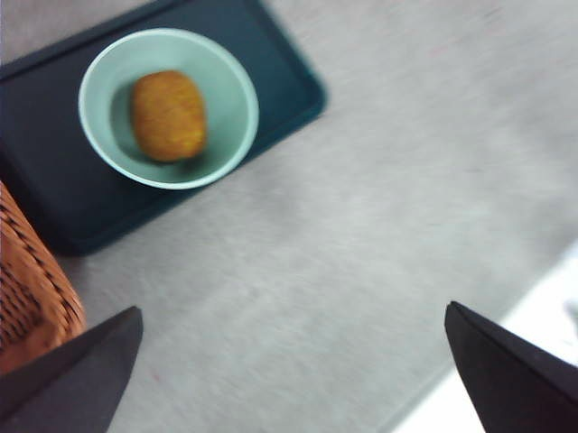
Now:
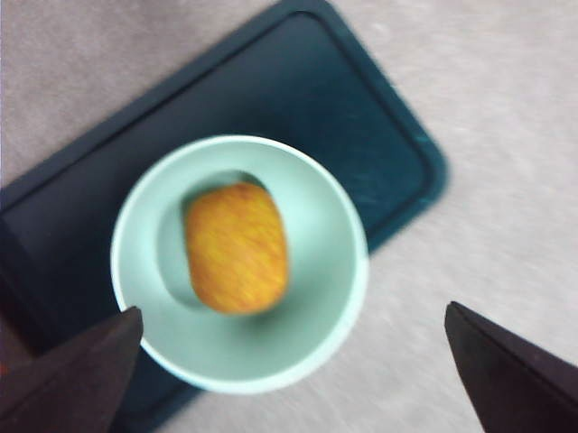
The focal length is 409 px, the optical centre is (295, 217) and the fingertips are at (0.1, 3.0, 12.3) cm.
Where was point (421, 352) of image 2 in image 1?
[302, 218]
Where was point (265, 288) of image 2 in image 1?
[188, 136]
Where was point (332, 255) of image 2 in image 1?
[234, 114]
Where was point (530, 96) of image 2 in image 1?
[387, 58]
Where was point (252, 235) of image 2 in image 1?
[179, 98]
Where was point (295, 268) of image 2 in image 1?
[211, 131]
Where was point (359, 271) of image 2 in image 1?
[250, 127]
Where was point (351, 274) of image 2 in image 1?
[245, 127]
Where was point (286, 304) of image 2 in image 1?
[204, 157]
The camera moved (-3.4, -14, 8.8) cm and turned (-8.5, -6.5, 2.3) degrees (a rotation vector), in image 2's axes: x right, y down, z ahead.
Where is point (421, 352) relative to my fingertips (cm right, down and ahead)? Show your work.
Match in image 1: (302, 218)
Lens distortion: small
Corrected for the turn = (302, 218) rotated by (8.5, 6.5, -2.3) degrees = (348, 155)
Disparity in y = 155 - 352 = -197 px
Pixels from centre = 155 - 217 = -62 px
Depth = (focal length * move down - pixels from centre * move ahead) / disparity = (409 * (-14) - (-62) * 8.8) / (-197) = (-5726 - (-545.6)) / (-197) = -5180.4 / (-197) = 26.3 cm
Right of the camera = (x - centre x) * depth / focal length = (421 - 295) * 26.3 / 409 = 8.1 cm
Down from the camera = (y - centre y) * depth / focal length = (352 - 217) * 26.3 / 409 = 8.7 cm
From the fingertips = (right, down, depth) - fingertips = (8.1, 8.7, 26.3) - (0.1, 3.0, 12.3) = (8.0, 5.7, 14.0) cm
Is that point where the fingertips would close? no
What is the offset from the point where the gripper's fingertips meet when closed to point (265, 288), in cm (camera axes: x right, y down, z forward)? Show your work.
Match in image 1: (188, 136)
Lens distortion: small
Corrected for the turn = (188, 136) rotated by (8.5, 6.5, -2.3) degrees = (229, 77)
Disparity in y = 77 - 288 = -211 px
Pixels from centre = 77 - 217 = -140 px
Depth = (focal length * move down - pixels from centre * move ahead) / disparity = (409 * (-14) - (-140) * 8.8) / (-211) = (-5726 - (-1232)) / (-211) = -4494 / (-211) = 21.3 cm
Right of the camera = (x - centre x) * depth / focal length = (265 - 295) * 21.3 / 409 = -1.6 cm
Down from the camera = (y - centre y) * depth / focal length = (288 - 217) * 21.3 / 409 = 3.7 cm
From the fingertips = (right, down, depth) - fingertips = (-1.6, 3.7, 21.3) - (0.1, 3.0, 12.3) = (-1.7, 0.7, 9.0) cm
Is that point where the fingertips would close? no
